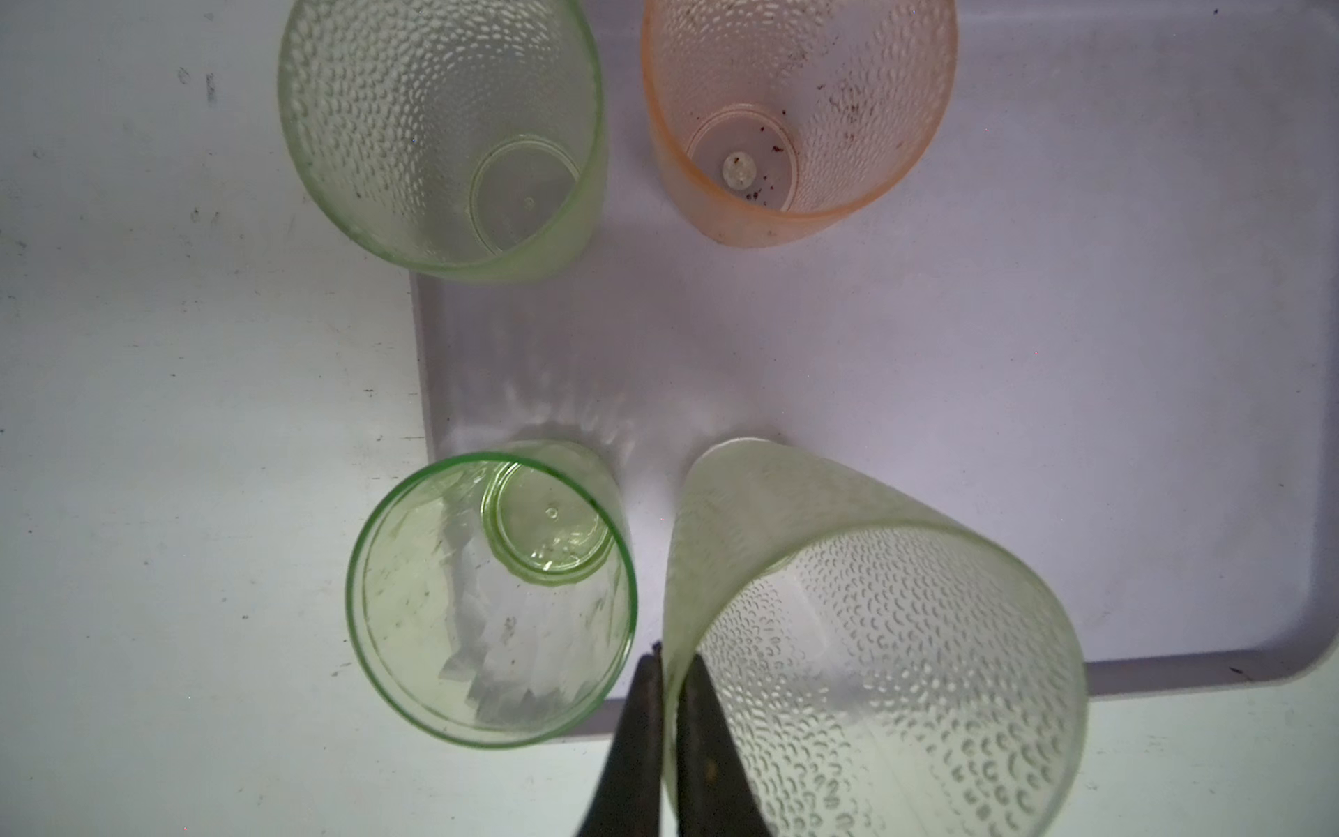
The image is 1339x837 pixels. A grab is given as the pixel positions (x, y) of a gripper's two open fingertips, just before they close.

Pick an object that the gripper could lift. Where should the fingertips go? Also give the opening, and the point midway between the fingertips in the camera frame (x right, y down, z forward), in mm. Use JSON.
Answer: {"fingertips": [[465, 441], [645, 573]], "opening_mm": 90, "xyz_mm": [-46, 39, 195]}

